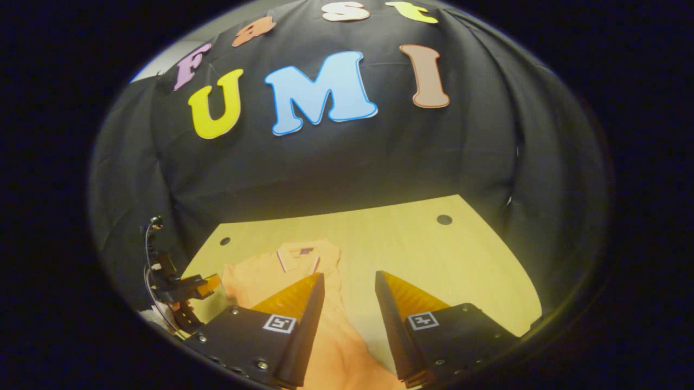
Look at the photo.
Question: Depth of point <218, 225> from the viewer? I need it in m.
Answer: 0.735

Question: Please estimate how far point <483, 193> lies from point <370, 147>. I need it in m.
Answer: 0.513

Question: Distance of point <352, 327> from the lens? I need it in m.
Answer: 0.254

